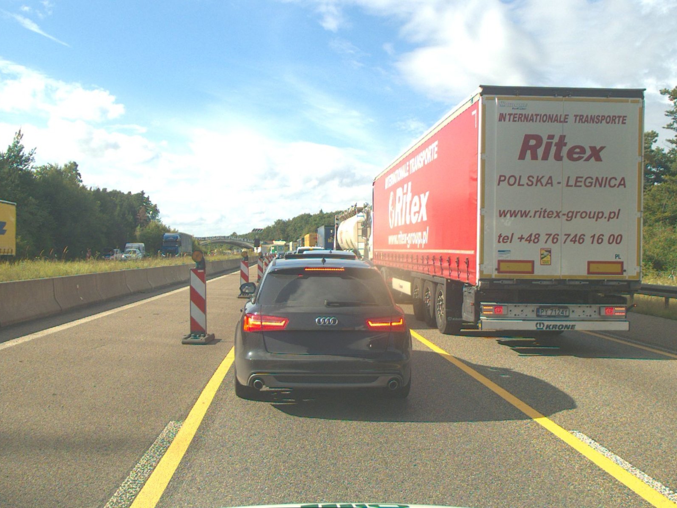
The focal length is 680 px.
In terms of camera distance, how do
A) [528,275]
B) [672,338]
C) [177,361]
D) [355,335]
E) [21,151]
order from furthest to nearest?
1. [21,151]
2. [672,338]
3. [528,275]
4. [177,361]
5. [355,335]

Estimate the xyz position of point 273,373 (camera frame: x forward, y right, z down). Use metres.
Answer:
(6.35, -0.61, 1.06)

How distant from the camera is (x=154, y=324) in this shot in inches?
557

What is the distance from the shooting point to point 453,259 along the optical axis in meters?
12.1

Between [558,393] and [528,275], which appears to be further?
[528,275]

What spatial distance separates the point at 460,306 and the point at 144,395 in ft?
22.8

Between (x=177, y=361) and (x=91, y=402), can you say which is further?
(x=177, y=361)

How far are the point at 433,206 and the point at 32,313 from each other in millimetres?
8987

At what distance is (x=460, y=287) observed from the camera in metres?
10.4

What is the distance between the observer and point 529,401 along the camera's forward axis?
7234mm

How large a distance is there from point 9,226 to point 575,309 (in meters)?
36.9

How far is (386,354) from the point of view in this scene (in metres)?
6.36

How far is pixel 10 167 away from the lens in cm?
7111

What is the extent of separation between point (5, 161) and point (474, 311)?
3033 inches

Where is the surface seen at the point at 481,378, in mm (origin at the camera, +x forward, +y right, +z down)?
(8490, 1766, 1462)

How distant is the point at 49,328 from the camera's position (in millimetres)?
13080

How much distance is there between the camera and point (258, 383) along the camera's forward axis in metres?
6.43

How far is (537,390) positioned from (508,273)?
9.20 ft

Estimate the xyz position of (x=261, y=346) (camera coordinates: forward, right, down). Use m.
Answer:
(6.40, -0.72, 0.83)

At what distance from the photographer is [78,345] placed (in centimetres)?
1083

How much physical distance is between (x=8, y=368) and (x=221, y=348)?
327 centimetres

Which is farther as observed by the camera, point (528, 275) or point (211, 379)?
point (528, 275)

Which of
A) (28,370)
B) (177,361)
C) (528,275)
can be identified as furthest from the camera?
(528,275)
